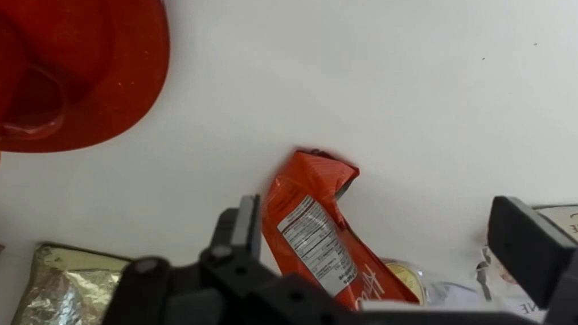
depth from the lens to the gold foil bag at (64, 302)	19 inches
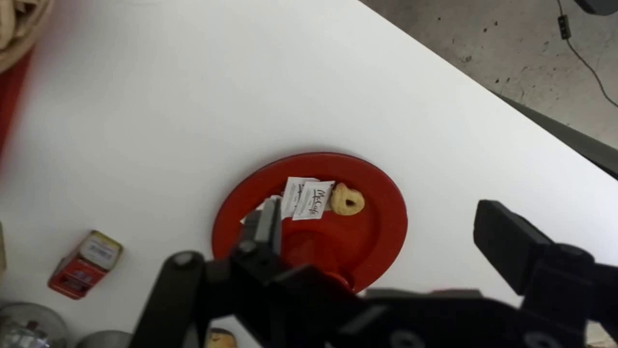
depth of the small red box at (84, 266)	16 inches
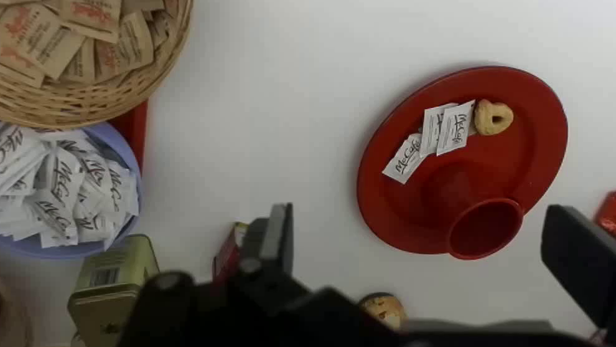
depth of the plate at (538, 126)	20 inches
